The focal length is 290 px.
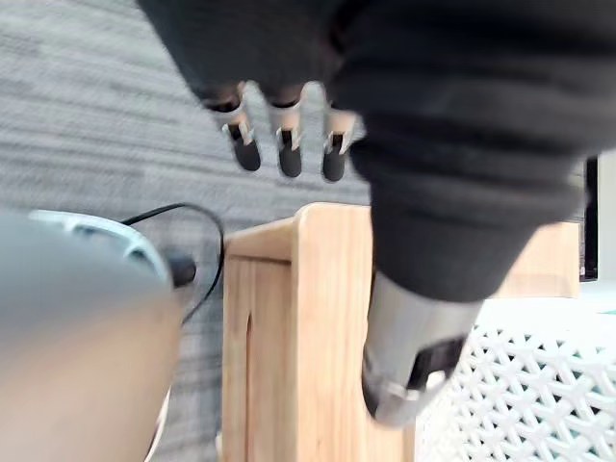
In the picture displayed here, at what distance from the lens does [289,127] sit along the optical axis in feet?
0.518

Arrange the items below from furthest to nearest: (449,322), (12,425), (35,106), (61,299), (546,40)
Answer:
(35,106) > (61,299) > (12,425) > (449,322) > (546,40)

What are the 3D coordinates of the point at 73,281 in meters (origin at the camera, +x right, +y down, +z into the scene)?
(-0.134, 0.023, 0.162)

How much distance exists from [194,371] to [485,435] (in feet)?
1.642

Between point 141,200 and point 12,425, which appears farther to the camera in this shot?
point 141,200

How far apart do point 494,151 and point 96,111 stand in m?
0.635

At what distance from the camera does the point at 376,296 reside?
7.2cm

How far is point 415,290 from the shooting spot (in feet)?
0.207

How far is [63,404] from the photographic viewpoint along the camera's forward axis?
0.130 m

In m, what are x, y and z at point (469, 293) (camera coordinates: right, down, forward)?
(0.033, 0.011, 0.061)

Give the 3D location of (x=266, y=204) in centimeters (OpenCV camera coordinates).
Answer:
(-10.1, -7.4, 60.6)

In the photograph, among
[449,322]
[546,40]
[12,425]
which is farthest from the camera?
[12,425]

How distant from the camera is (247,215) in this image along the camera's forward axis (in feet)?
1.933

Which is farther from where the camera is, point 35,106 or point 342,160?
point 35,106

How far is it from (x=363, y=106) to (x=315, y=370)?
0.595 ft

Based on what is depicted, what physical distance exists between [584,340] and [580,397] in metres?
0.031

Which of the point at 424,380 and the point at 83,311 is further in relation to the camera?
the point at 83,311

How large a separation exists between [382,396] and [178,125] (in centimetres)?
59.2

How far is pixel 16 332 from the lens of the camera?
11.9 centimetres

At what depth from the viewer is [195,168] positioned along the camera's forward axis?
551mm

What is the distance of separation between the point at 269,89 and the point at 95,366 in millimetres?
164

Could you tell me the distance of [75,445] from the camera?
0.443 feet

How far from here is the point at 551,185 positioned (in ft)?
0.159
